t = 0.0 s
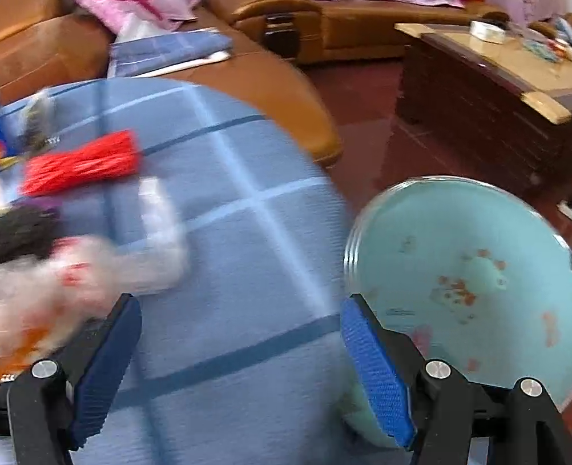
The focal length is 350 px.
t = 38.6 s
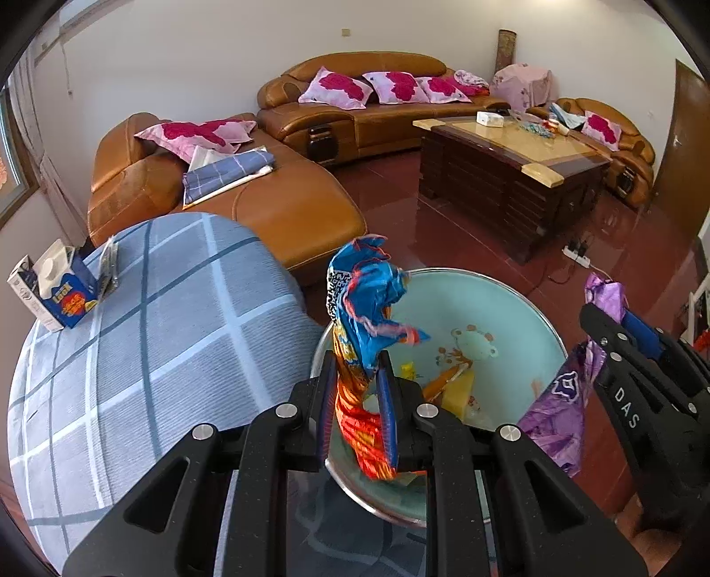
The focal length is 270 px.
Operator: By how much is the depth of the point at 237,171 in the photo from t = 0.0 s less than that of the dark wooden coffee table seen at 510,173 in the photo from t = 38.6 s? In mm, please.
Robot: 622 millimetres
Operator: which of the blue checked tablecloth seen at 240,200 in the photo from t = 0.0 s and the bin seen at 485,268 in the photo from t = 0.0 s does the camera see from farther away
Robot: the bin
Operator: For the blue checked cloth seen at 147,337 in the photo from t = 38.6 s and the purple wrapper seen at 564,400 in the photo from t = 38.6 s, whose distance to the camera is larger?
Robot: the blue checked cloth
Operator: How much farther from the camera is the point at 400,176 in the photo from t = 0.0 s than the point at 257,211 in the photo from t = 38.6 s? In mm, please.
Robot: 487 millimetres
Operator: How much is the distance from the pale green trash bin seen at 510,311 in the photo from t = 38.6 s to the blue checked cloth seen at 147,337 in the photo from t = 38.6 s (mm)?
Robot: about 363 millimetres
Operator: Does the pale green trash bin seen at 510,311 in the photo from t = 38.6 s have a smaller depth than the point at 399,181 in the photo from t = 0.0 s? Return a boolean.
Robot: true
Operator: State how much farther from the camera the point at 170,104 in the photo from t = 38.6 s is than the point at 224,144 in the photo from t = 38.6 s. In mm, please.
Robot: about 258 millimetres
